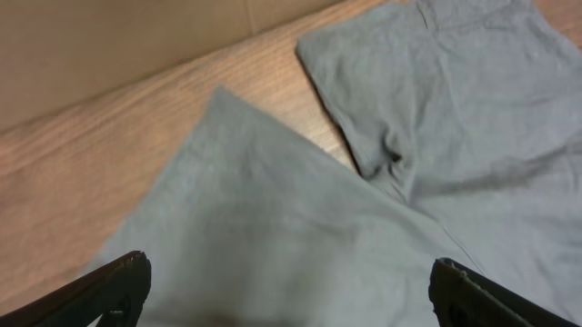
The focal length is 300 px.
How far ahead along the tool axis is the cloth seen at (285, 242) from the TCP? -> 171 mm
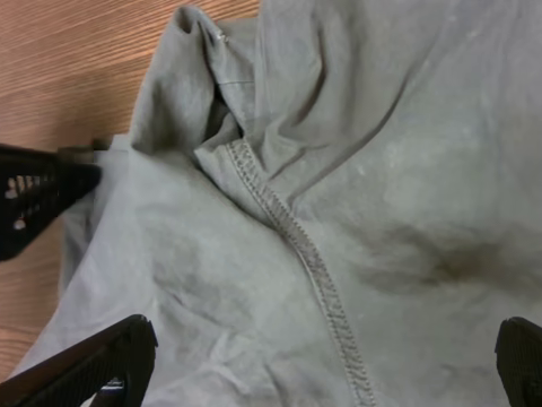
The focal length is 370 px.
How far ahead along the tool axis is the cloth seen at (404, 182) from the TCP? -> 124 mm
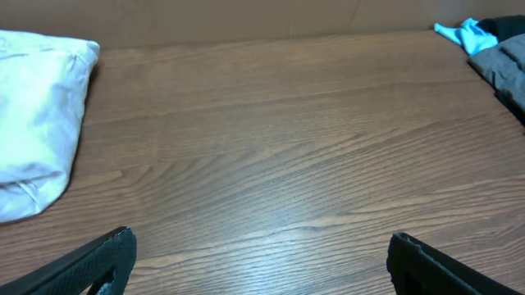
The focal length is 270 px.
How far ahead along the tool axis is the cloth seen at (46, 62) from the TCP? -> 289 mm
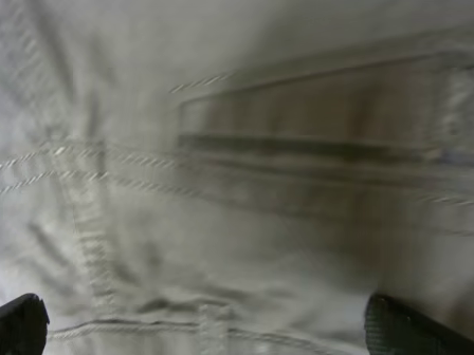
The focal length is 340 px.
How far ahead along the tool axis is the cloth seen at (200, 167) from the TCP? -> 31 mm
